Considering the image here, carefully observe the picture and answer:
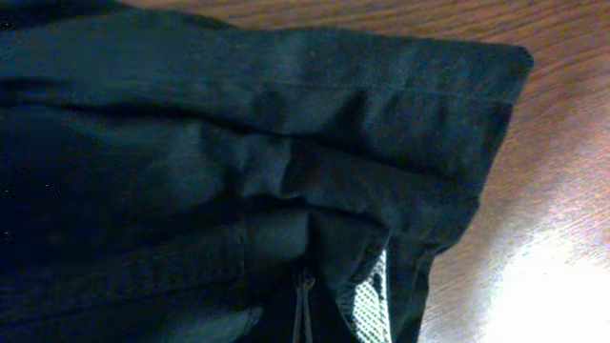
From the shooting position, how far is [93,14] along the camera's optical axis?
0.082 m

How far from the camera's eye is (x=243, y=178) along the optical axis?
0.098 meters

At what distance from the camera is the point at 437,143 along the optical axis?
0.118 meters

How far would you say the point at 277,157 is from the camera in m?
0.100

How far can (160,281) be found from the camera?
0.096m

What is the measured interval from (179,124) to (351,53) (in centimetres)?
5.8

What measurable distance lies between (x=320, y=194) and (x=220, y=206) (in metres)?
0.033

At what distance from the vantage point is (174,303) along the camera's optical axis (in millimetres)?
99

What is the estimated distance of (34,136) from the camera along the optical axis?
0.264 ft

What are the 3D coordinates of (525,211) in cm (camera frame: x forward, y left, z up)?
(14.5, -10.4, -1.8)

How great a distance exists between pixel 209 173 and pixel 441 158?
0.284 feet

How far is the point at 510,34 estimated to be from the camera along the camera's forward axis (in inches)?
4.80

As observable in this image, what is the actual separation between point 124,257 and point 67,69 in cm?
5.4

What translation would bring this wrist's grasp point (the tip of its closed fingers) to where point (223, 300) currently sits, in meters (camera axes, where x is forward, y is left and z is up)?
(0.008, 0.027, -0.009)

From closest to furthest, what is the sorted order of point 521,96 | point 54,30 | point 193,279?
point 54,30
point 193,279
point 521,96

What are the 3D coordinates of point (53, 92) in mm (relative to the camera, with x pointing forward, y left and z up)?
(81, 67, 21)

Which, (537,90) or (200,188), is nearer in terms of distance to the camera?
(200,188)

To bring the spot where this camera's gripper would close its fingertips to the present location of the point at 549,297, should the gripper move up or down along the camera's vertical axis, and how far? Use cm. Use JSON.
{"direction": "down", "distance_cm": 3.4}

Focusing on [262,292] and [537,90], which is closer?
[262,292]

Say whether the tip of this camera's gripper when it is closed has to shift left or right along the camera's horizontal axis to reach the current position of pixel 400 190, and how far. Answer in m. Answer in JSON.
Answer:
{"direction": "right", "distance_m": 0.035}

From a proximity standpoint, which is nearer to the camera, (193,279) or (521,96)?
(193,279)

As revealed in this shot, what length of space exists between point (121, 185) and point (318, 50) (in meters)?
0.071

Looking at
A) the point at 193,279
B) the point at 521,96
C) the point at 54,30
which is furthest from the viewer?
the point at 521,96

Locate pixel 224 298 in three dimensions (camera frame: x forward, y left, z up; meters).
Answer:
(0.103, 0.027, -0.042)

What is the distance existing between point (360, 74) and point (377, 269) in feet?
0.222

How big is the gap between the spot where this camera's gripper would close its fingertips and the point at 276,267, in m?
0.014

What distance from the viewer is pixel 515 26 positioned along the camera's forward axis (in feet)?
0.400
